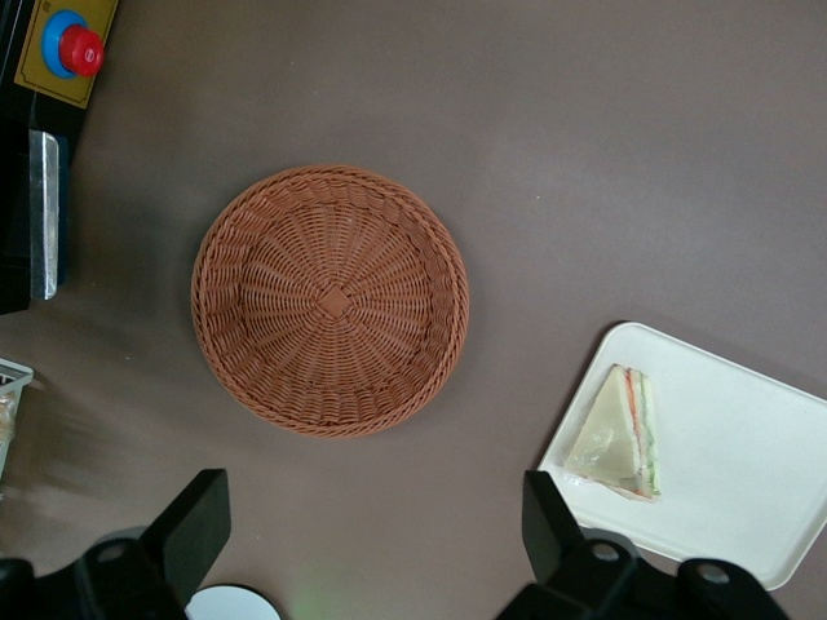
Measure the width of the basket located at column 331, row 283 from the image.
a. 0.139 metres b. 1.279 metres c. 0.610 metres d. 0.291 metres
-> d. 0.291 metres
